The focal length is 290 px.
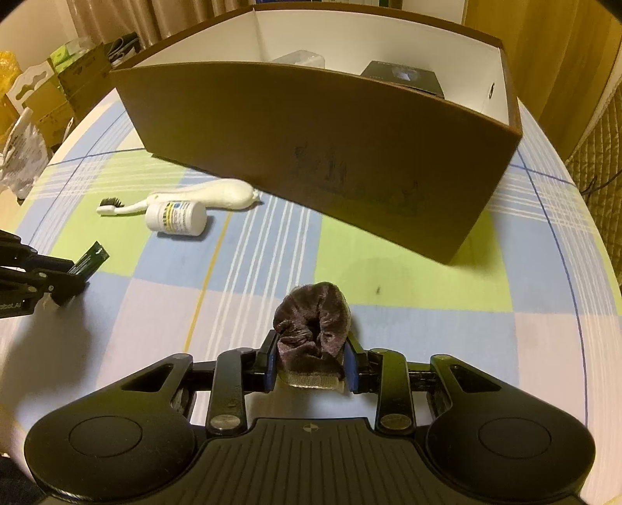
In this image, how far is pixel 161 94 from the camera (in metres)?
0.184

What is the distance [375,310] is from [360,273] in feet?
0.092

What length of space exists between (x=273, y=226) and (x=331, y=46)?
11.12 inches

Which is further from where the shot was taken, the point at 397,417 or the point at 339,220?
the point at 339,220

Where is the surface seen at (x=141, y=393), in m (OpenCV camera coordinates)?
(-0.043, 0.031, 0.061)

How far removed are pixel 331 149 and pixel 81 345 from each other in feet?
0.774

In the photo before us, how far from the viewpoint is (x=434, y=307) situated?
17.8cm

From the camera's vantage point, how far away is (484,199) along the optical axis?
0.130 meters

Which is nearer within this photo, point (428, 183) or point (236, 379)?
point (236, 379)

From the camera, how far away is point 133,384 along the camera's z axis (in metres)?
0.067

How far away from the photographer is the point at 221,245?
0.703ft

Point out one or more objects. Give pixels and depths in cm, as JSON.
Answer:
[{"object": "brown cardboard box", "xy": [311, 155], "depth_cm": 17.4}, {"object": "rolled purple-brown sock", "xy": [313, 330], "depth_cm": 11.6}]

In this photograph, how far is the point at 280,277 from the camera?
0.197 metres

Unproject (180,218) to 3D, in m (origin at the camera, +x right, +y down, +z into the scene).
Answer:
(-0.095, -0.040, 0.202)

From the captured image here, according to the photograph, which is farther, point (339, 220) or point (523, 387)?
point (339, 220)

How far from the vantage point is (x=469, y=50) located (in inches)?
8.42

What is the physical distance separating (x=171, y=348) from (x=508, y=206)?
0.300 meters

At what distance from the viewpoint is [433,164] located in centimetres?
13.1
